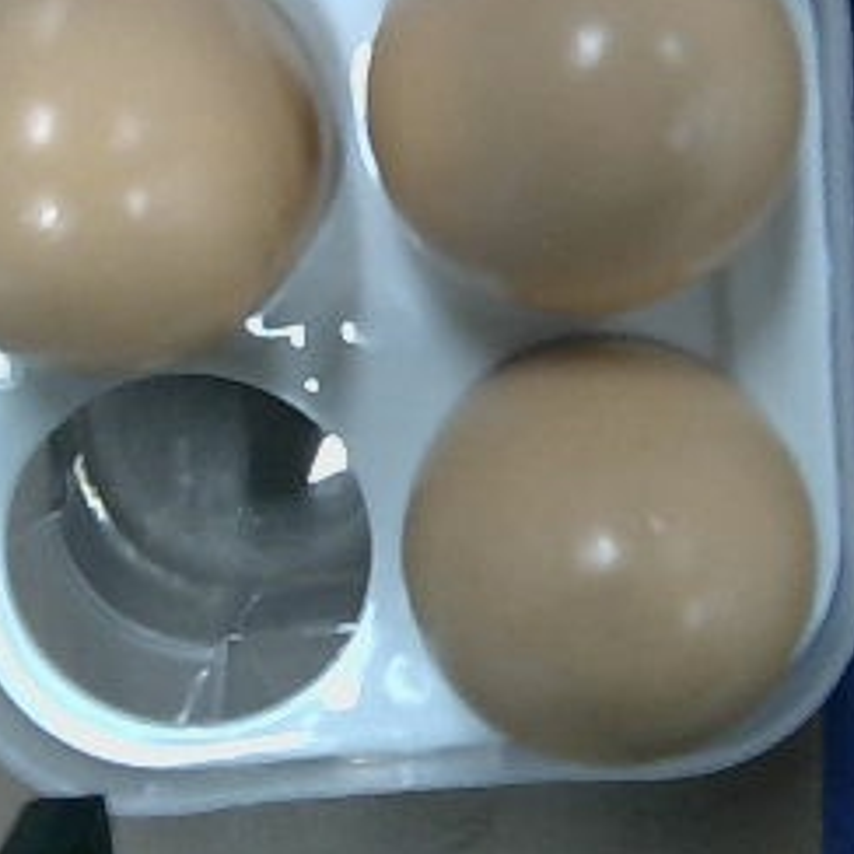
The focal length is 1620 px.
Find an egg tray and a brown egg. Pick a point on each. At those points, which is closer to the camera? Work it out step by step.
Egg tray: at (372, 337), depth ≈ 17.2 cm
Brown egg: at (614, 558), depth ≈ 15.1 cm
Compare the depths: 15.1 < 17.2
Closer to the camera: brown egg
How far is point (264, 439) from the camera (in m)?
0.18
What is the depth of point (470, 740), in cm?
18.0
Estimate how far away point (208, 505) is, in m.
0.19
